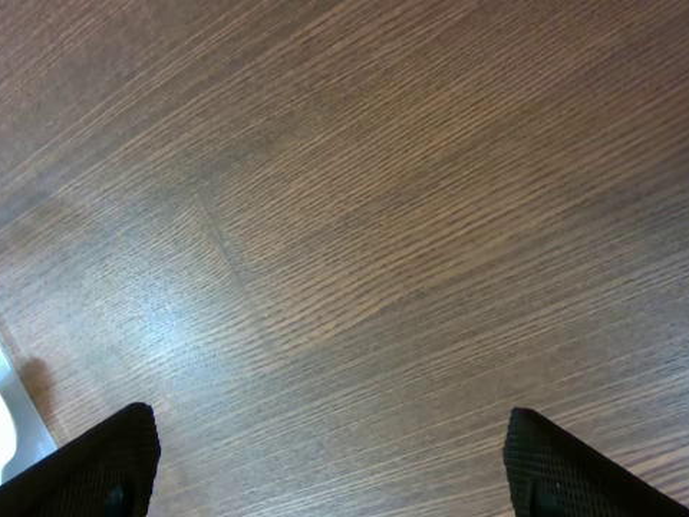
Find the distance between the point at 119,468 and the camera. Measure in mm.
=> Approximately 77 mm.
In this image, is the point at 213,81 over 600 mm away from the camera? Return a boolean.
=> False
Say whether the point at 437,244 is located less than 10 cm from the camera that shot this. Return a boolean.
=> False
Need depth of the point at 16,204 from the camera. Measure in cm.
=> About 27.0 cm.
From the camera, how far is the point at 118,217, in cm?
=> Roughly 25.8 cm from the viewpoint.
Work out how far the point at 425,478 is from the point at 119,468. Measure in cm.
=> I get 19.9 cm.
